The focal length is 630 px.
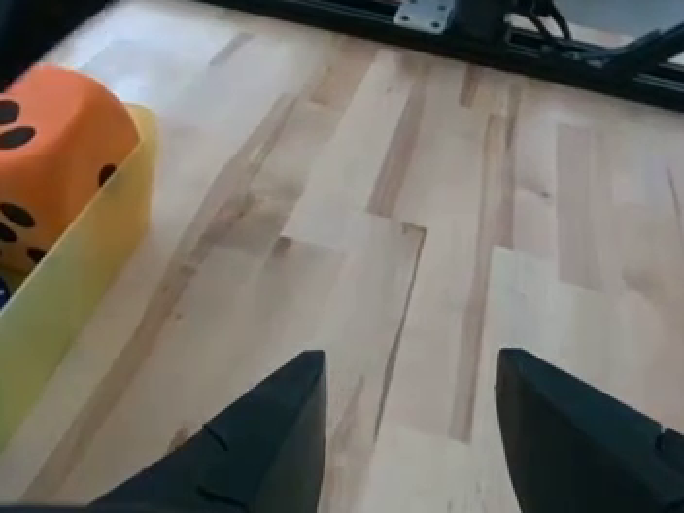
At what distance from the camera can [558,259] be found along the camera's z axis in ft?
1.339

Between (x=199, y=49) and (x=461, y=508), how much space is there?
18.05 inches

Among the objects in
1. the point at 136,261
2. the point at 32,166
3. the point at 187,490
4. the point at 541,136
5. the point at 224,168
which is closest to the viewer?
the point at 187,490

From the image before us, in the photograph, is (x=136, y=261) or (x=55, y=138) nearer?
(x=55, y=138)

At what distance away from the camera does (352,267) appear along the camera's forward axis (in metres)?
0.378

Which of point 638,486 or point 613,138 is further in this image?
point 613,138

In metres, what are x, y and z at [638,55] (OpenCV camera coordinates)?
(0.281, -0.191, 0.587)

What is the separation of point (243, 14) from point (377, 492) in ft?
1.716

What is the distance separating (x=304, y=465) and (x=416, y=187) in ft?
1.250

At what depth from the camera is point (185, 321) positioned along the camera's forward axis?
33.2 centimetres

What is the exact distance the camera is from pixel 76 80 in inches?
12.49

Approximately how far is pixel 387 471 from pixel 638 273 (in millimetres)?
232

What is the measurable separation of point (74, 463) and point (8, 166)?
0.132 metres

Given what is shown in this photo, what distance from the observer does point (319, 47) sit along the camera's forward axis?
0.607 meters

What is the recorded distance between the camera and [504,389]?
0.102 metres

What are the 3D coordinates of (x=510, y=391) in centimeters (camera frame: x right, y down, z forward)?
(2.7, 2.1, 9.9)

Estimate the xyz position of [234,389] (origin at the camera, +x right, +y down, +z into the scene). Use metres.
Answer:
(-0.052, 0.064, 0.304)

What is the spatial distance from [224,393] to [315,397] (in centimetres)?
22.4

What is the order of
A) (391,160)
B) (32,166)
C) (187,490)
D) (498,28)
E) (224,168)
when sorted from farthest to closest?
1. (498,28)
2. (391,160)
3. (224,168)
4. (32,166)
5. (187,490)

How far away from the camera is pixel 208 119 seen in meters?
0.485

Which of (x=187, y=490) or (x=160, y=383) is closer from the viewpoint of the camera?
(x=187, y=490)

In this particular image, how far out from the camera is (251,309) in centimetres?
34.4

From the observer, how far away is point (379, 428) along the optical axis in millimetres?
297
